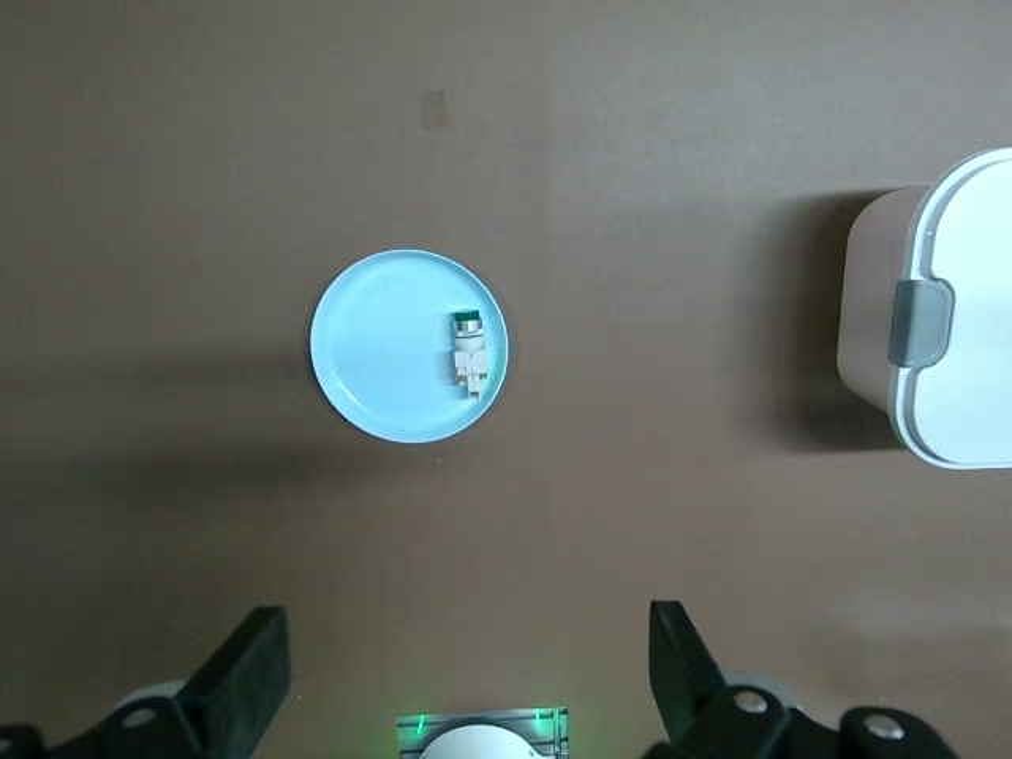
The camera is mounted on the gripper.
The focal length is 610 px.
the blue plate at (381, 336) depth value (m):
0.58
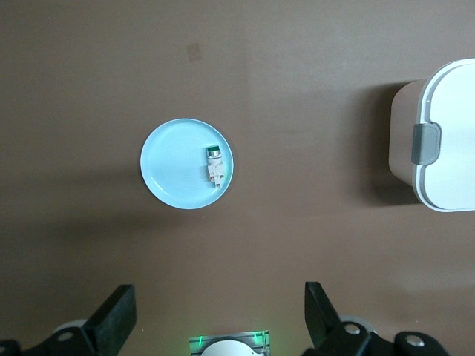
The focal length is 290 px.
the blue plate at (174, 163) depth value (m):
0.58
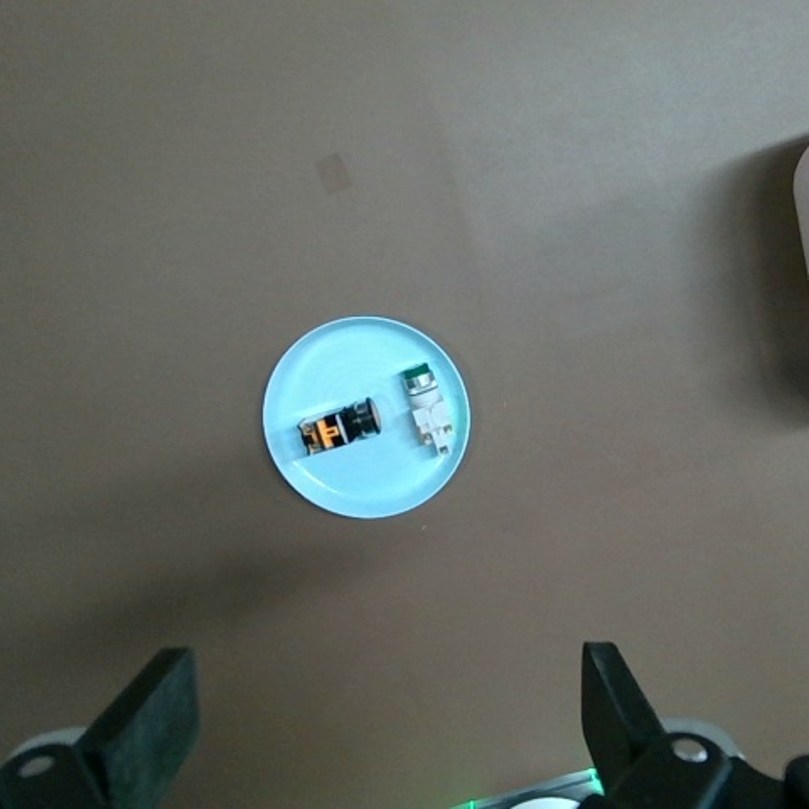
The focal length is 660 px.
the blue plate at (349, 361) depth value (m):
0.59
